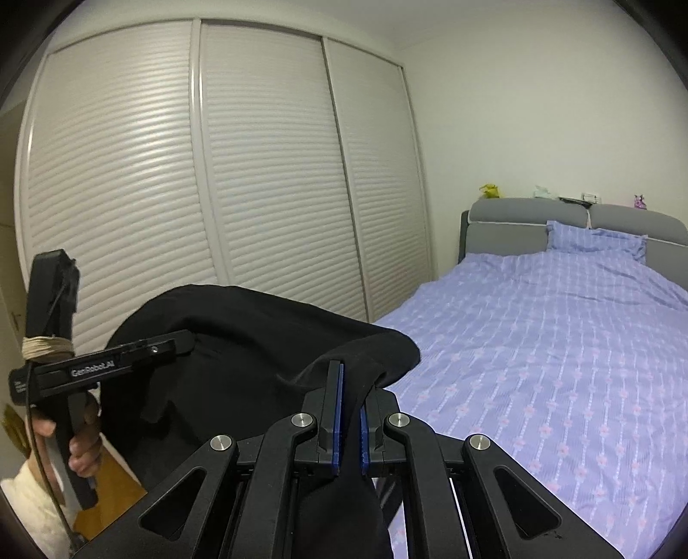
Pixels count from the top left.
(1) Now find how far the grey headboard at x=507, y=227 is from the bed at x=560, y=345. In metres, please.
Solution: 1.108 m
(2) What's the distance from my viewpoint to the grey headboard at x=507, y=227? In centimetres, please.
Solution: 141.7 cm
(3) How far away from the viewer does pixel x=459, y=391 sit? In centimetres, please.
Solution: 53.3 cm
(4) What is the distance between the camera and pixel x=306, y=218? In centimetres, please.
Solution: 140.3 cm
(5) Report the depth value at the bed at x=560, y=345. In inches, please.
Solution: 22.2 in
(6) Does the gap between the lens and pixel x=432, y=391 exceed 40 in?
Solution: no
